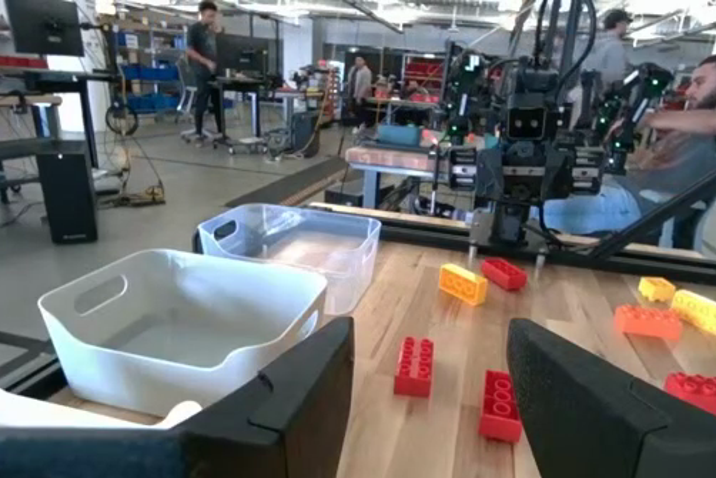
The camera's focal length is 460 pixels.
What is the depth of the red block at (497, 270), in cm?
66.7
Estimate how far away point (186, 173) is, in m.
4.62
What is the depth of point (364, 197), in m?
1.85
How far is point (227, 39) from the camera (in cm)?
456.2
